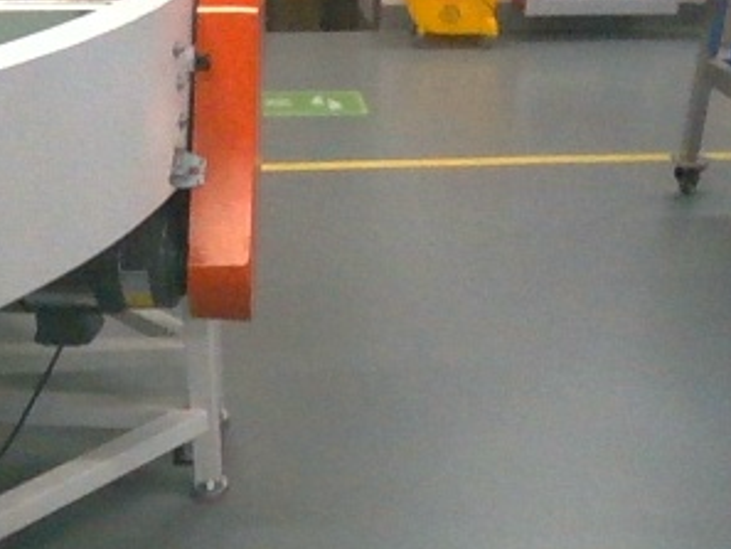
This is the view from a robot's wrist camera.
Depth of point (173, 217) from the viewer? Roughly 1.30 metres from the viewpoint.
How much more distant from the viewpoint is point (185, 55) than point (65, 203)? 0.21 metres behind.
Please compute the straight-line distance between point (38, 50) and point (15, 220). That's roughly 0.17 metres.
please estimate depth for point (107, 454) Its depth is about 1.48 metres.
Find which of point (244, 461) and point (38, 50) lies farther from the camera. That's point (244, 461).
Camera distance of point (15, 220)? 0.98 metres.
